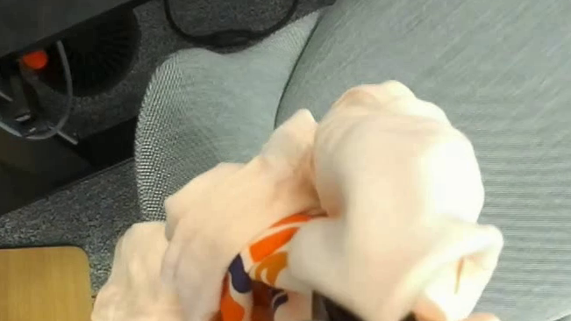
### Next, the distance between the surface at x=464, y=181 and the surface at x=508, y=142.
~629 mm

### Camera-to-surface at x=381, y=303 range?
~142 mm

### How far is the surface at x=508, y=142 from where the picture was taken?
~757 mm

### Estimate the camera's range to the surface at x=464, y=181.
~164 mm

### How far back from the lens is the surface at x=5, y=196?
~1151 mm

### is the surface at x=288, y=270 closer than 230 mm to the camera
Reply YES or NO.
YES

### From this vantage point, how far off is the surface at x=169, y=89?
~461 mm

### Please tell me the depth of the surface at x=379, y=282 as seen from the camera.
~145 mm

